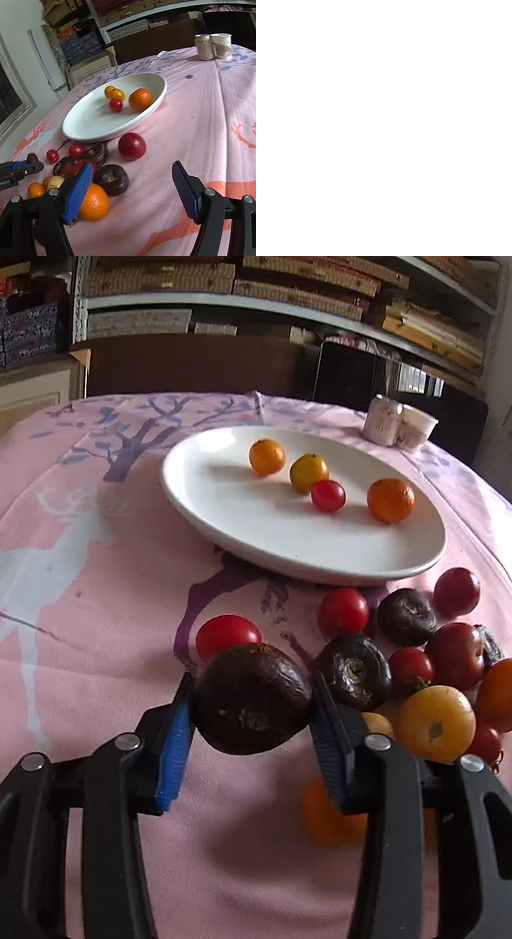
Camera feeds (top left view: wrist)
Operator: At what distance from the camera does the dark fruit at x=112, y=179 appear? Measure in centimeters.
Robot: The depth is 16.4 cm.
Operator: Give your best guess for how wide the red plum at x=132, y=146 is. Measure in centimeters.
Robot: 3.9 cm or so.
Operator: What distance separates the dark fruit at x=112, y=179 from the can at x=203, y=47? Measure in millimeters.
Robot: Approximately 475 mm.
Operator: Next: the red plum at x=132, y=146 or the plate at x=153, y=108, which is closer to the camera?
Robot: The red plum is closer to the camera.
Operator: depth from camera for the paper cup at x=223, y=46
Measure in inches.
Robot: Roughly 13.5 in from the viewpoint.
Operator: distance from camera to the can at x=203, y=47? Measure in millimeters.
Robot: I'd say 386 mm.
